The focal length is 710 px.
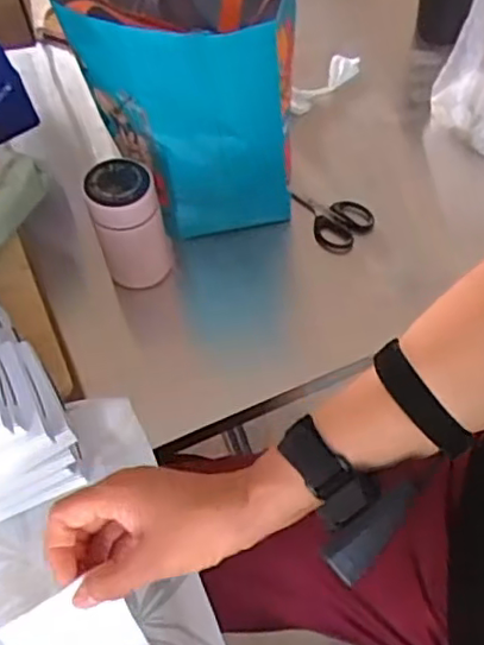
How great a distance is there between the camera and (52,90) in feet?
3.43

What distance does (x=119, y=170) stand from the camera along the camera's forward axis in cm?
69.6

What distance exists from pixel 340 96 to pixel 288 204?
9.24 inches

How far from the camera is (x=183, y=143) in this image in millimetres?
713

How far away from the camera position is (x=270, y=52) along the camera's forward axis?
2.070ft

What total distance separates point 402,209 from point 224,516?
0.51 m

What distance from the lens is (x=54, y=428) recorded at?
0.53 meters

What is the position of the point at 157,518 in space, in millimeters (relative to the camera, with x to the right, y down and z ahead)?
(-47, 116, 425)

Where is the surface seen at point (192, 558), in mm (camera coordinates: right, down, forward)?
(-27, 142, 427)

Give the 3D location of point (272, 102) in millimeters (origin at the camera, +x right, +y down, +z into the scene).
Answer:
(34, -202, 676)

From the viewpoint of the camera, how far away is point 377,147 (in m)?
0.87

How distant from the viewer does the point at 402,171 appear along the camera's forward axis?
0.85m

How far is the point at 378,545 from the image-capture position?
0.40 metres

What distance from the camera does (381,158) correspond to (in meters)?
0.85

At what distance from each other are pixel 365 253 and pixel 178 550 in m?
0.47
